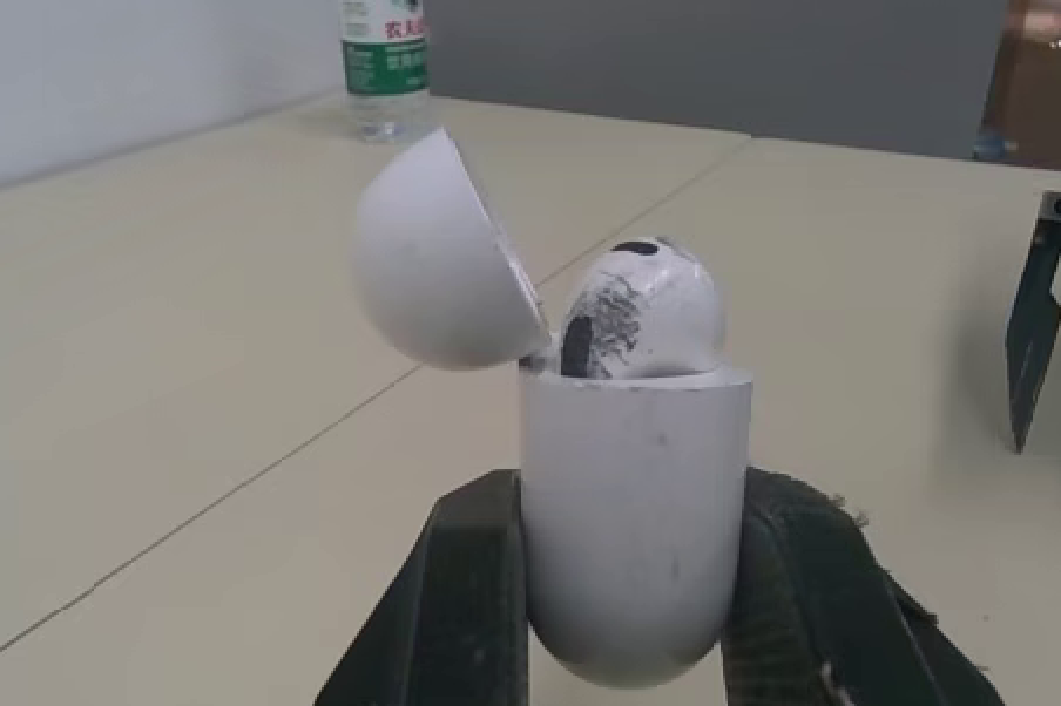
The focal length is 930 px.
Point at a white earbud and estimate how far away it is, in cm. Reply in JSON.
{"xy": [646, 317], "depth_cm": 7.5}
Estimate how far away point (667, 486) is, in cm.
7.4
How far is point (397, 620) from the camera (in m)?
0.070
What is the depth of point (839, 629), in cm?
6.5
